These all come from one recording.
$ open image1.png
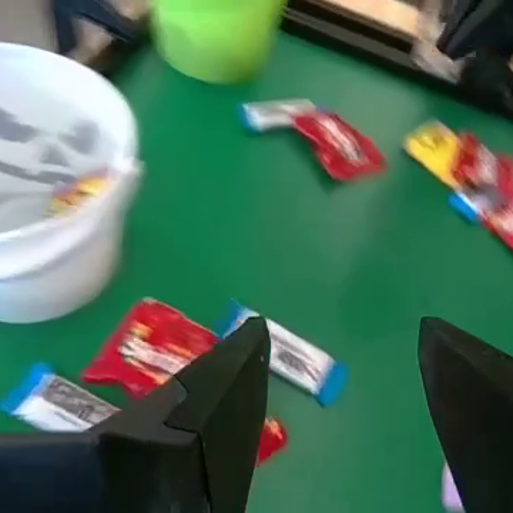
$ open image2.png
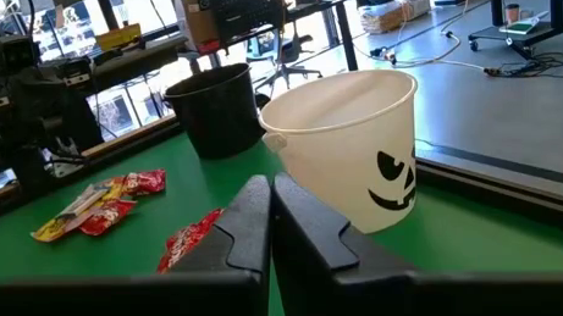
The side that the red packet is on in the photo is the left.
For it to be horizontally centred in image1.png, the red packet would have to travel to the left.
